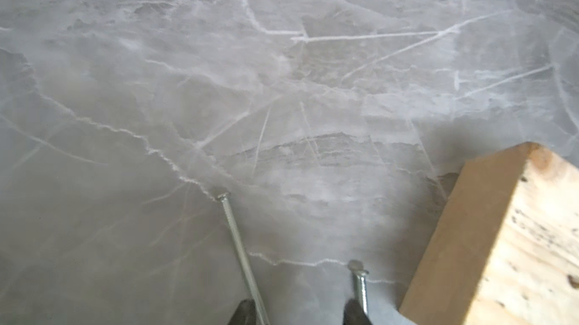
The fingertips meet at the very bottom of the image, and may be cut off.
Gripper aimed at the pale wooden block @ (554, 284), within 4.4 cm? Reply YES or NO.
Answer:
NO.
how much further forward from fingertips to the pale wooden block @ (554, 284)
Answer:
Close to 0.7 cm.
